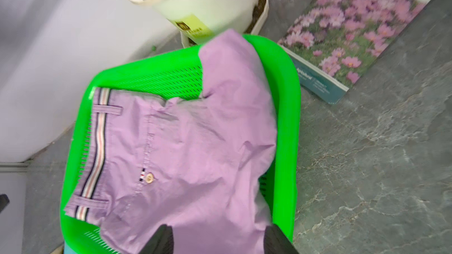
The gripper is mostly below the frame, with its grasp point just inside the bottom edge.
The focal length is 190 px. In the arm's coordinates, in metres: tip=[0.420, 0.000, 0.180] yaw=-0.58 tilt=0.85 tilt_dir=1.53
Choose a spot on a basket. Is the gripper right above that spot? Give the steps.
Basket: pixel (287, 117)
Going straight down, the gripper lands at: (259, 215)
Offset right in the image ≈ 0.027 m
Offset up in the image ≈ 0.073 m
Image right, in the arm's axes = (cos(yaw), sin(yaw)) = (cos(-0.58), sin(-0.58)) = (0.836, -0.548)
Image up, in the arm's axes = (-sin(yaw), cos(yaw)) = (0.548, 0.836)
Move = offset right * image right + offset up * image up = 0.027 * (0.836, -0.548) + 0.073 * (0.548, 0.836) = (0.063, 0.046) m
Target = tip + move = (0.420, 0.000) + (0.063, 0.046) = (0.483, 0.046) m
Length of the move = sqrt(0.063^2 + 0.046^2) = 0.078 m
Lined up (within 0.02 m)? 0.078 >= 0.02, so no
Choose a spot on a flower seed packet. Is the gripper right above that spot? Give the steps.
Flower seed packet: pixel (354, 29)
Going straight down, the gripper lands at: (259, 215)
Offset right in the image ≈ 0.095 m
Offset up in the image ≈ 0.183 m
Image right, in the arm's axes = (cos(yaw), sin(yaw)) = (cos(-0.58), sin(-0.58)) = (0.836, -0.548)
Image up, in the arm's axes = (-sin(yaw), cos(yaw)) = (0.548, 0.836)
Move = offset right * image right + offset up * image up = 0.095 * (0.836, -0.548) + 0.183 * (0.548, 0.836) = (0.180, 0.101) m
Target = tip + move = (0.420, 0.000) + (0.180, 0.101) = (0.600, 0.101) m
Length of the move = sqrt(0.180^2 + 0.101^2) = 0.206 m
Lined up (within 0.02 m)? 0.206 >= 0.02, so no
